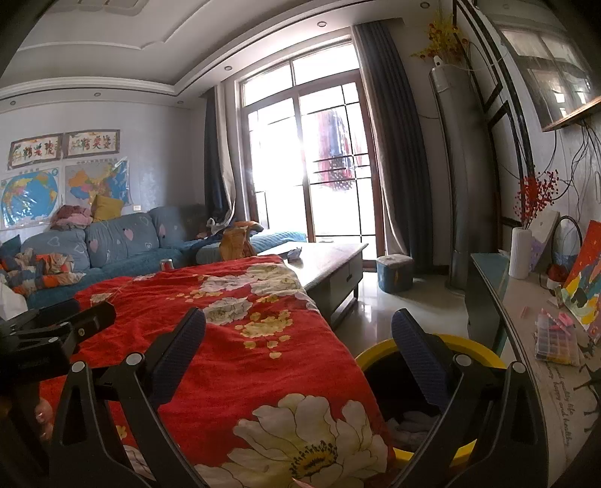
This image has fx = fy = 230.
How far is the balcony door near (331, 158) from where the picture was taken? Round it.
about 242 centimetres
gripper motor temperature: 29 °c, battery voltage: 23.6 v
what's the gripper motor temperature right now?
29 °c
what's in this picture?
it's a living room seen past black gripper fingers, with a big floral cloth in front, a sofa along the wall and tall glass doors letting in light.
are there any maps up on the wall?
yes, there are maps hanging above the sofa.
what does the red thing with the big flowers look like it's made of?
it looks like it's made of fabric.
